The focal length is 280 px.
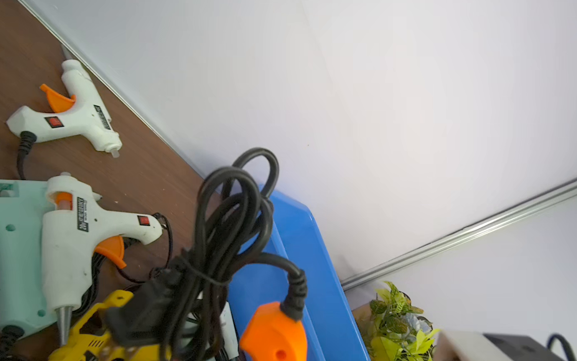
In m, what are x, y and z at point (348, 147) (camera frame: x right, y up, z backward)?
(0.128, 0.061, -0.592)

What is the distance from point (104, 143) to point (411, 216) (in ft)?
2.332

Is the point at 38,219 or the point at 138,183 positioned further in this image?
the point at 138,183

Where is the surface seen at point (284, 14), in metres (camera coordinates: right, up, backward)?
(-0.004, 0.222, -0.429)

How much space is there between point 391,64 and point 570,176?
0.661 m

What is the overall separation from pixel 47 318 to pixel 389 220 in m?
0.721

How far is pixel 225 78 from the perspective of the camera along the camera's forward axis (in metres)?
0.477

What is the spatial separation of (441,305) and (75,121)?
87.2 centimetres

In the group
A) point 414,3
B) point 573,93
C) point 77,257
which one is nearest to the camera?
point 77,257

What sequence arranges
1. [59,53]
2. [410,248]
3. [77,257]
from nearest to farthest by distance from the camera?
[77,257] < [59,53] < [410,248]

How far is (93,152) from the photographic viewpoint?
13.86 inches

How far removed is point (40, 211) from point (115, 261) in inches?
2.67

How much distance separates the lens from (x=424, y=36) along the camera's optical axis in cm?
47.0

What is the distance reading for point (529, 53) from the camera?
509 millimetres

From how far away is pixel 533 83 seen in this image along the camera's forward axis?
1.796ft

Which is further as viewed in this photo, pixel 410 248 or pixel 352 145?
pixel 410 248

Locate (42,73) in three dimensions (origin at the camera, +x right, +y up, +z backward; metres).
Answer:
(-0.281, 0.113, -0.347)

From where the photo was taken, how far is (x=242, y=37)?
0.444 metres

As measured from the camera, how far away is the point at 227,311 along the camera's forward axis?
0.396 m

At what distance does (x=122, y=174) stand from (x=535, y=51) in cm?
70.4

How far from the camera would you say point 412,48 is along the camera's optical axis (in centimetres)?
48.1

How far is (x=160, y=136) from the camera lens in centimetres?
51.0

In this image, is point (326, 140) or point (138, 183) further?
point (326, 140)
